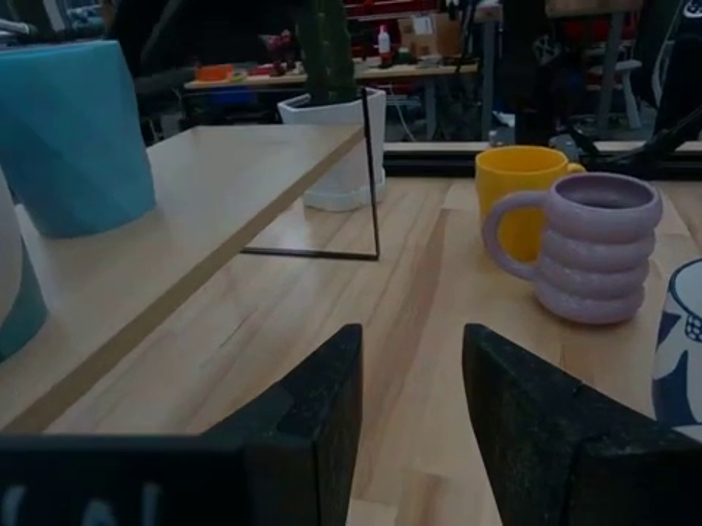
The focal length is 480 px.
Of the spot at pixel column 107, row 276 and the spot at pixel column 591, row 371, which is a longer way from the camera?
1) the spot at pixel column 107, row 276 2) the spot at pixel column 591, row 371

2

How far away does the spot at pixel column 190, row 368 sit from the point where this was shot?
1) 39.4 centimetres 2) 67.0 centimetres

1

Guess how far the spot at pixel column 351, row 183 is from the lens.
1) 266.3 centimetres 2) 547.8 centimetres 3) 129.4 centimetres 4) 62.9 centimetres

4

